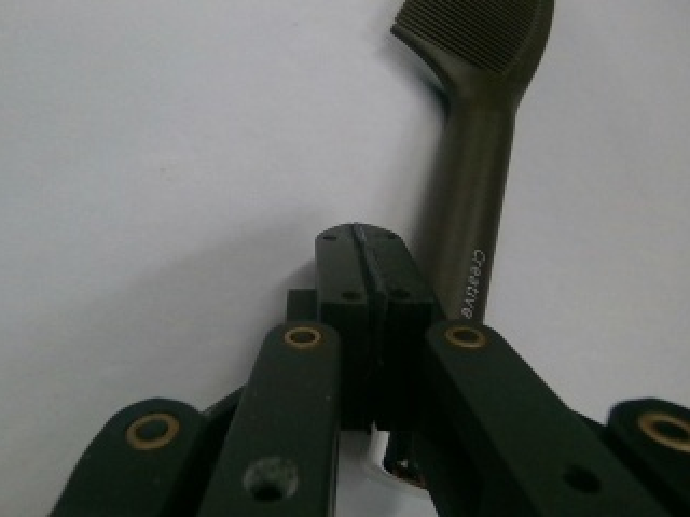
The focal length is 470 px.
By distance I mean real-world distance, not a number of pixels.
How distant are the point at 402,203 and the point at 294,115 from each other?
3.7 cm

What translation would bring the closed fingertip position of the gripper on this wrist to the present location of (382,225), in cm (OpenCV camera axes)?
(0.9, -1.1, 1.2)

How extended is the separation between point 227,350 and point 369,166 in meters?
0.062

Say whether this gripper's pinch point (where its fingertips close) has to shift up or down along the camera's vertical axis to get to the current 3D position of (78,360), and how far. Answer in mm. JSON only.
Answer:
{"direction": "down", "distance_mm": 17}

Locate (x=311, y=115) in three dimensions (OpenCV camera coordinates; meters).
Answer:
(-0.009, -0.038, 0.123)

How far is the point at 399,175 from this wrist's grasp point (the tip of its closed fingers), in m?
0.035

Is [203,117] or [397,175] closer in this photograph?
[203,117]

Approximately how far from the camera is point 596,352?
5.92 inches

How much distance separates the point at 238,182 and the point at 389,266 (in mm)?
44

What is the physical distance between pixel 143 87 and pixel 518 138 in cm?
11.8

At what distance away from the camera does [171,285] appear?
9.5cm

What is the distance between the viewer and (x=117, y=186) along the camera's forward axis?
0.095 metres

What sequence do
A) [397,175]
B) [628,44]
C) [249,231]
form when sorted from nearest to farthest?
[249,231] < [397,175] < [628,44]

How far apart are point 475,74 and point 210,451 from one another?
129mm

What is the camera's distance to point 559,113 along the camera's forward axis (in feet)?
0.577

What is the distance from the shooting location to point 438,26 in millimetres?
143

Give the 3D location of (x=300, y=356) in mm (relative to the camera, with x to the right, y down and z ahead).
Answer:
(-6, 14, 65)

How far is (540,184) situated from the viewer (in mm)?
159

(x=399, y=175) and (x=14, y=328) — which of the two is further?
(x=399, y=175)

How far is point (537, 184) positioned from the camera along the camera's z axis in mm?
159

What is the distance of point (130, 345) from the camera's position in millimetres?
88

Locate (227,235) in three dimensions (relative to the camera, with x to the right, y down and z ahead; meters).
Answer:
(-0.026, -0.005, 0.103)

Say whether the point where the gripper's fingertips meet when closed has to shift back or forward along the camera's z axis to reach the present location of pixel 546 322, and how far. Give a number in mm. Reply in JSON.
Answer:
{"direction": "forward", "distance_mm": 32}

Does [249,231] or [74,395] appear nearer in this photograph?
[74,395]

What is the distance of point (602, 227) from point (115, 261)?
0.157 m

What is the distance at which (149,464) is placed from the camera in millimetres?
48

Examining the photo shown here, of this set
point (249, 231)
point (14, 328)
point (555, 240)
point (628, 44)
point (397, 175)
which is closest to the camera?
point (14, 328)
